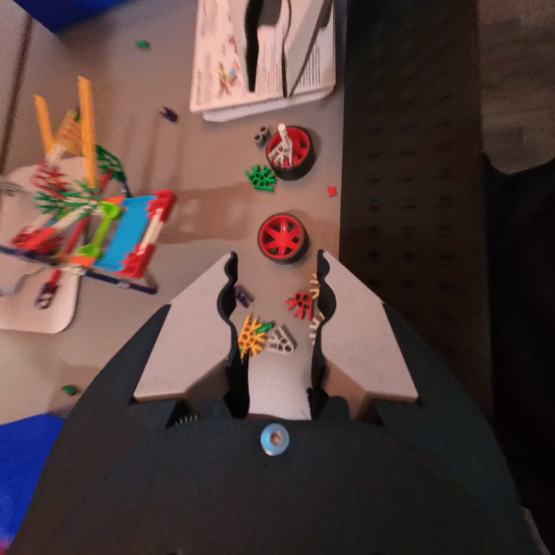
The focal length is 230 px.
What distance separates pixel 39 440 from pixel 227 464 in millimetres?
303

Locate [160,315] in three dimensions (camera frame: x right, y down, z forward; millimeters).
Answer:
(-43, 14, 86)

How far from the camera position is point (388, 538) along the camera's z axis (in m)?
0.038

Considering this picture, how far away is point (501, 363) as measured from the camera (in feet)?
0.706

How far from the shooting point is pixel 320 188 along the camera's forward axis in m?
0.215

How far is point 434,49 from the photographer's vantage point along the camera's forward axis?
18.3cm

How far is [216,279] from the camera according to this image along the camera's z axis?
0.106m

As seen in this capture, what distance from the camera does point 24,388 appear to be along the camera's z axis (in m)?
0.287

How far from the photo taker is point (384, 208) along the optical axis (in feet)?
0.582

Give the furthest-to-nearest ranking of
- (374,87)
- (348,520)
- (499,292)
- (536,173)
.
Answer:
(536,173), (499,292), (374,87), (348,520)

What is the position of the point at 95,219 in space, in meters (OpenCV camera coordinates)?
(-0.226, -0.072, 0.289)

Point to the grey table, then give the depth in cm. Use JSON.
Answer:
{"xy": [180, 156], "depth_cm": 26.5}

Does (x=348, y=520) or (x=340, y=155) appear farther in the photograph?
(x=340, y=155)

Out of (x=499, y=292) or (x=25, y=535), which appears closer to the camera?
(x=25, y=535)

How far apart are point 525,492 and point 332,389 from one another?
1.373 feet

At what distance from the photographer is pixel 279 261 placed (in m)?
0.202

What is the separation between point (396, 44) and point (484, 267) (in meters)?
0.192

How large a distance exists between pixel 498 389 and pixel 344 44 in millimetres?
363
